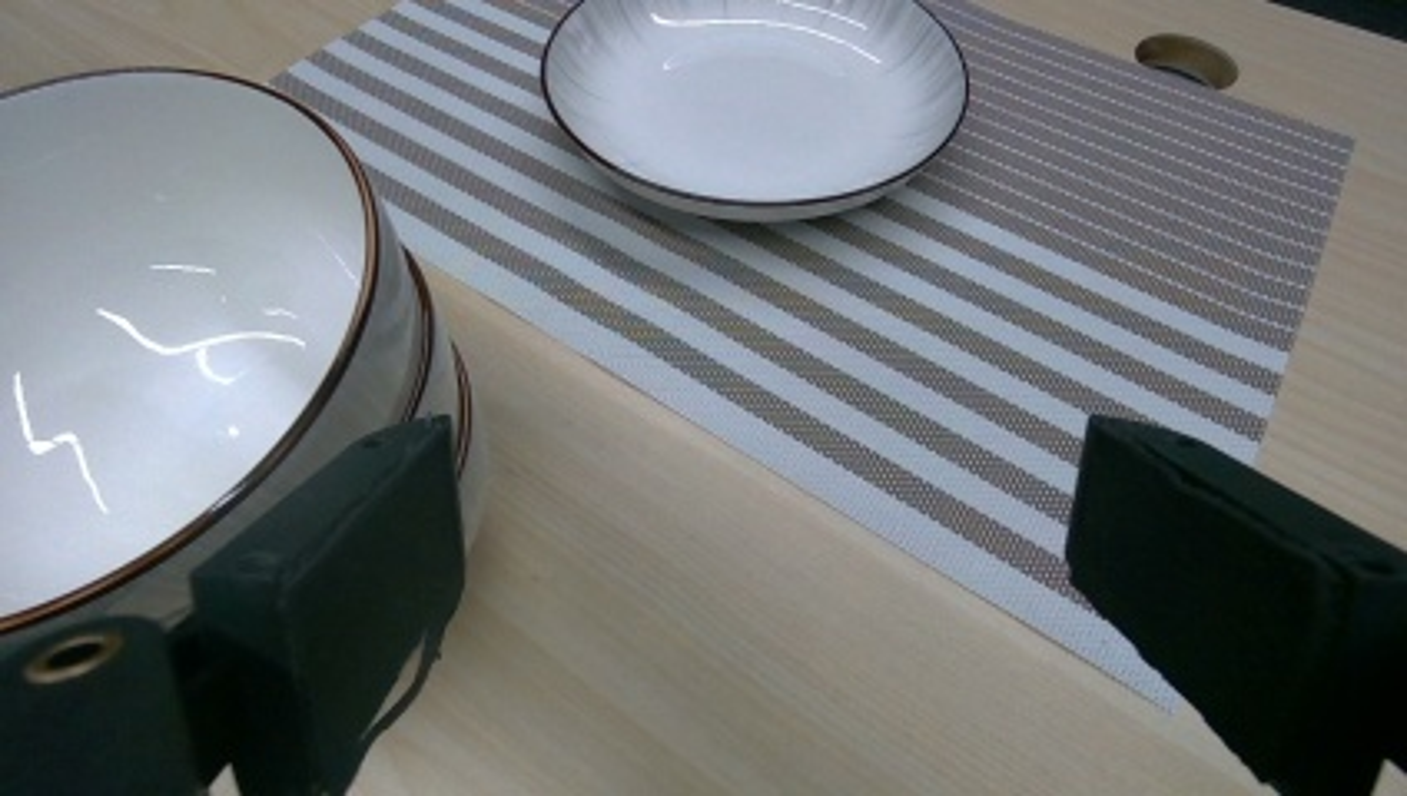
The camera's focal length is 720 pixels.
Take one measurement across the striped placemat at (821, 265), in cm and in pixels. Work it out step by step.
Real size ≈ 45.0 cm
Opposite edges: (283, 73), (1264, 423)
Apparent size = √((1264 − 283)² + (423 − 73)²) = 1042 px
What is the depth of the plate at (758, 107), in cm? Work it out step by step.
Real size ≈ 17.0 cm
Opposite edges: (552, 111), (963, 111)
Apparent size = 963 − 552 = 411 px
Distance from the camera = focal length × real size / apparent size = 720 × 17.0 / 411 = 29.8 cm
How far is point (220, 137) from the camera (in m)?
0.151
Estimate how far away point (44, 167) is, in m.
0.151
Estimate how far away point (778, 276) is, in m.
0.285
